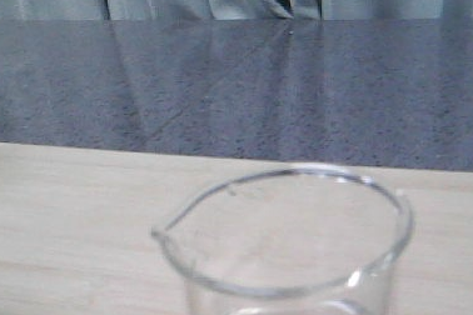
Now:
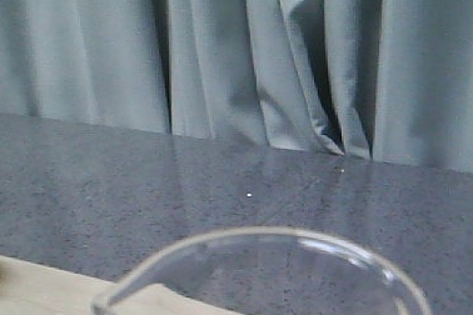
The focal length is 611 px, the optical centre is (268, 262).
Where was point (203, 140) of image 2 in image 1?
[143, 21]
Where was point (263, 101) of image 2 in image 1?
out of view
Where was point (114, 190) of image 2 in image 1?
[52, 76]
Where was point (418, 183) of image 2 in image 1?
[369, 33]
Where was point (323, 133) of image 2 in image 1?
out of view
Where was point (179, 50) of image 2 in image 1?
out of view
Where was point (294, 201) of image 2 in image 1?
[241, 64]
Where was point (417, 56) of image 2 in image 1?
out of view
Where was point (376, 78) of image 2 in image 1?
out of view
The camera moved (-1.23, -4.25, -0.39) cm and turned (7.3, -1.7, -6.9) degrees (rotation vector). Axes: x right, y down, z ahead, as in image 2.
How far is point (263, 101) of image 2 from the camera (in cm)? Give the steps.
In image 1: out of view, so can't triangulate
Depth ≈ 62.6 cm
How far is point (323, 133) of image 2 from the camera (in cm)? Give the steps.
In image 1: out of view, so can't triangulate
Depth ≈ 59.8 cm
